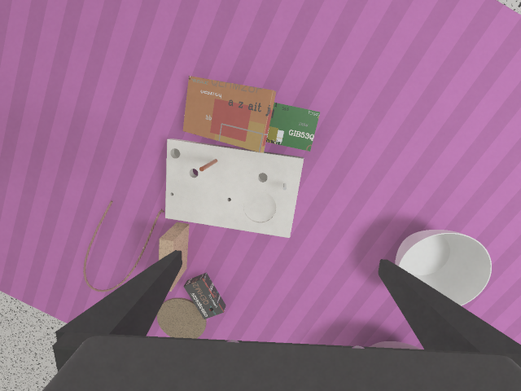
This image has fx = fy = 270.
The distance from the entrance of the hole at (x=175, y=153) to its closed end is 13mm.
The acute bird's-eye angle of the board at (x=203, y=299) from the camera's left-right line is 64 degrees.
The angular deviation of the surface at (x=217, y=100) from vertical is 69 degrees.
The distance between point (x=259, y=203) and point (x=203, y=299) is 189mm.
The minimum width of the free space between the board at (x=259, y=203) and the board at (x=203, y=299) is 91mm.
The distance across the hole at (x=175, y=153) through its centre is 14mm.
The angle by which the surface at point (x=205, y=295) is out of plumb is 90 degrees.
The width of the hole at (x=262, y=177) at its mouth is 13mm.
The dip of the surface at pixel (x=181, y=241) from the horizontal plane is 90 degrees.
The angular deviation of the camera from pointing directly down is 17 degrees.
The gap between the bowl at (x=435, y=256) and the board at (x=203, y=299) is 267mm.
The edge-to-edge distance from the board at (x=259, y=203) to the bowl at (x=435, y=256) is 145mm.
